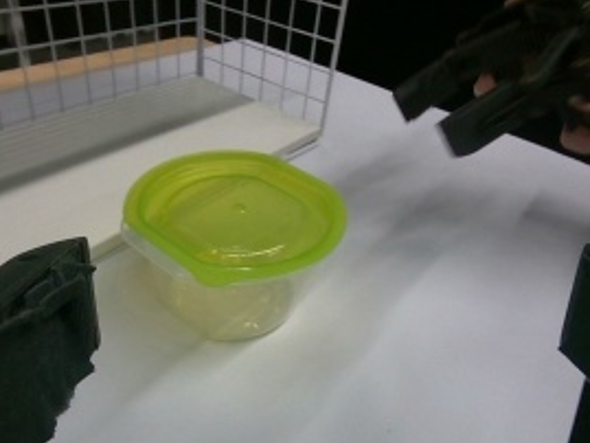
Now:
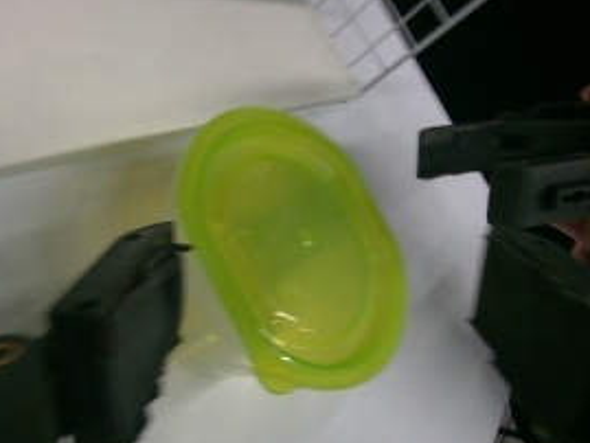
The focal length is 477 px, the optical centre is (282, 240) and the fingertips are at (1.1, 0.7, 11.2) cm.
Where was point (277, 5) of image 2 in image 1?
[229, 112]
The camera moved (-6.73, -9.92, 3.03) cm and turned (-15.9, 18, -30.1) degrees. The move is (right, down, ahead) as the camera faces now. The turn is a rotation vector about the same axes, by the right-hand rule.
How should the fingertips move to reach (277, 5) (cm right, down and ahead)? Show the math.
In image 1: (229, 112)
Lens distortion: small
Without the rotation = (229, 112) rotated by (15.9, -18, 30.1) degrees = (184, -111)
Parallax in y = -111 - 5 = -116 px
Pixels from centre = -111 - 240 = -351 px
Depth = (focal length · move down - pixels from centre · move ahead) / parallax = (477 · (-9.92) - (-351) · 3.03) / (-116) = (-4731.84 - (-1063.53)) / (-116) = -3668.31 / (-116) = 31.6 cm
Right of the camera = (x - centre x) · depth / focal length = (277 - 282) · 31.6 / 477 = -0.3 cm
Down from the camera = (y - centre y) · depth / focal length = (5 - 240) · 31.6 / 477 = -15.6 cm
From the fingertips = (right, down, depth) - fingertips = (-0.3, -15.6, 31.6) - (1.1, 0.7, 11.2) = (-1.4, -16.3, 20.4) cm
Between the fingers? no
